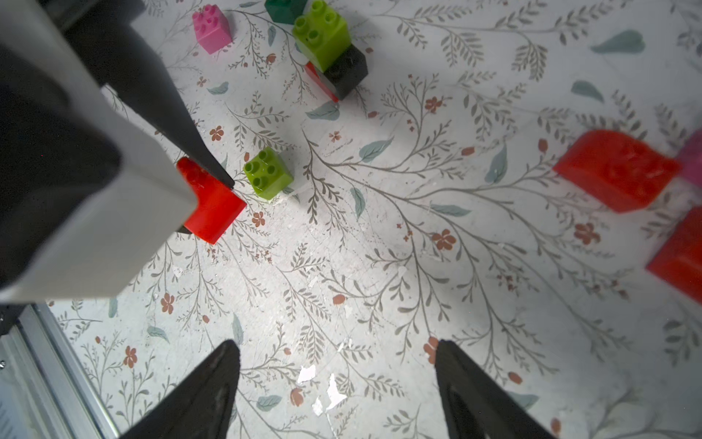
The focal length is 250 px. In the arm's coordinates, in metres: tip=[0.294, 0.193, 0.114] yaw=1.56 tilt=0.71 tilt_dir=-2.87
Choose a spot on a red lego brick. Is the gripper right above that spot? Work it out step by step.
Red lego brick: at (610, 163)
Spot straight below the gripper: (372, 313)
Offset right in the image: about 0.155 m
Offset up in the image: about 0.092 m
Image right, in the arm's axes = (cos(yaw), sin(yaw)) = (cos(1.56), sin(1.56)) = (0.011, 1.000)
Image up, in the arm's axes = (-sin(yaw), cos(yaw)) = (-1.000, 0.011)
Move = offset right * image right + offset up * image up = 0.155 * (0.011, 1.000) + 0.092 * (-1.000, 0.011) = (-0.090, 0.156) m
New position = tip + move = (0.294, 0.193) + (-0.090, 0.156) = (0.204, 0.349) m
Distance to move = sqrt((-0.090)^2 + 0.156^2) = 0.180 m
Lined up (within 0.02 m)? 0.180 >= 0.02, so no
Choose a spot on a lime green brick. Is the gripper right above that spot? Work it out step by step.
Lime green brick: at (267, 172)
Spot straight below the gripper: (372, 313)
Offset right in the image: about -0.084 m
Offset up in the image: about 0.107 m
Image right, in the arm's axes = (cos(yaw), sin(yaw)) = (cos(1.56), sin(1.56)) = (0.011, 1.000)
Image up, in the arm's axes = (-sin(yaw), cos(yaw)) = (-1.000, 0.011)
Move = offset right * image right + offset up * image up = -0.084 * (0.011, 1.000) + 0.107 * (-1.000, 0.011) = (-0.108, -0.083) m
New position = tip + move = (0.294, 0.193) + (-0.108, -0.083) = (0.186, 0.110) m
Distance to move = sqrt((-0.108)^2 + (-0.083)^2) = 0.136 m
Lined up (within 0.02 m)? 0.136 >= 0.02, so no
